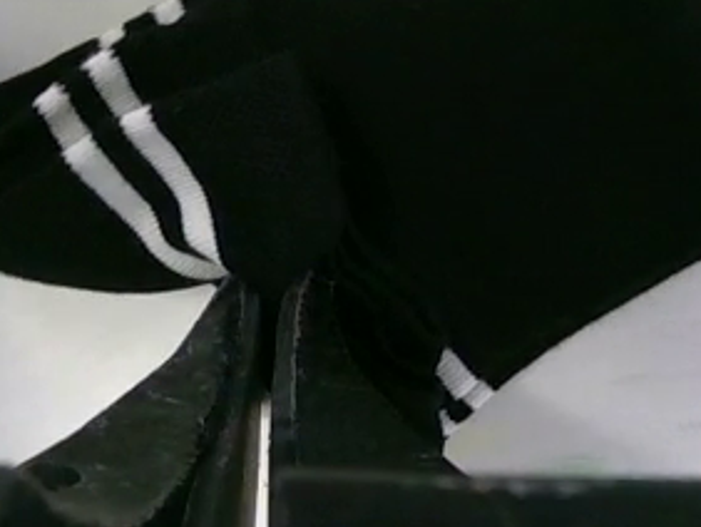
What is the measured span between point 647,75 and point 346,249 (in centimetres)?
5.1

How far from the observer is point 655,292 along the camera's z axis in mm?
154

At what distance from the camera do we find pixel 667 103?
142mm

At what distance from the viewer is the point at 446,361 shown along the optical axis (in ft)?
0.512

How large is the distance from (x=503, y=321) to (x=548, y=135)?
1.20 inches

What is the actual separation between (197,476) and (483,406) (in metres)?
0.090

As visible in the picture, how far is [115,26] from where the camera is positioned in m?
0.149

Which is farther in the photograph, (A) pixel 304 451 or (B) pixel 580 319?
(B) pixel 580 319

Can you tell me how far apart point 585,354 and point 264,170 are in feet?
0.196

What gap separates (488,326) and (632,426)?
2.9 cm

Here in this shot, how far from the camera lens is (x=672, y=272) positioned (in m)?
0.152

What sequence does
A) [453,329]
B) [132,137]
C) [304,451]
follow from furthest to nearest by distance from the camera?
[453,329], [132,137], [304,451]

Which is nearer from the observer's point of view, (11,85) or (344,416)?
(344,416)

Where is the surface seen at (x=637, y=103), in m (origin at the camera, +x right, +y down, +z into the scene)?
(0.042, -0.023, 0.142)

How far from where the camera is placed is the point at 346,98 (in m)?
0.143

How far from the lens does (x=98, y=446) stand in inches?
3.31

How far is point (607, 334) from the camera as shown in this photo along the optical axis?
156 millimetres

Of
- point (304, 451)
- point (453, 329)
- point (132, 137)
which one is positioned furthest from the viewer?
point (453, 329)

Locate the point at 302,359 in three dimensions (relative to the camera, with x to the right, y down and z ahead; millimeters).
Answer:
(-5, 10, 108)

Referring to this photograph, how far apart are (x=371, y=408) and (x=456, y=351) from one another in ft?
0.205

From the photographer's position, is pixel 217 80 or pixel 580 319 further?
pixel 580 319

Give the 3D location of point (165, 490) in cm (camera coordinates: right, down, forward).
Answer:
(-1.3, 1.6, 7.2)

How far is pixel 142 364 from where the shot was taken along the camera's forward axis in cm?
16.5
